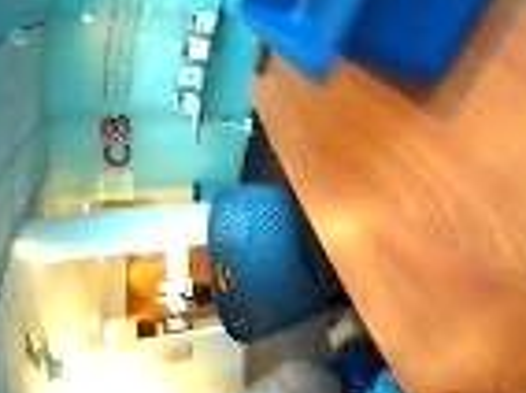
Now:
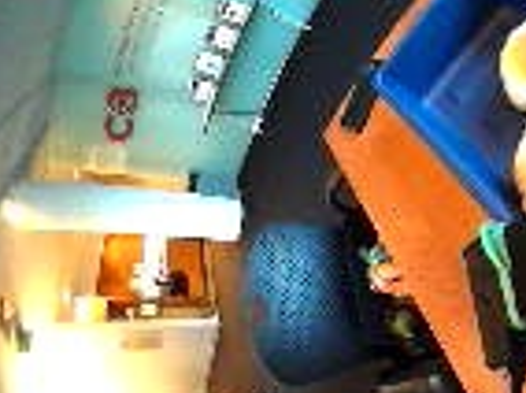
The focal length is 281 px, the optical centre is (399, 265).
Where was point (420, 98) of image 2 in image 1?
[286, 13]
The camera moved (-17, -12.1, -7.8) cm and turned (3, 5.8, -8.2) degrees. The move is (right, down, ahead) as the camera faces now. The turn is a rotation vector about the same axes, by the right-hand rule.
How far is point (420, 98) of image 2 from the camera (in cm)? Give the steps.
In image 1: (286, 13)
Lens distortion: too large to triangulate
Depth by eye ≈ 38.7 cm
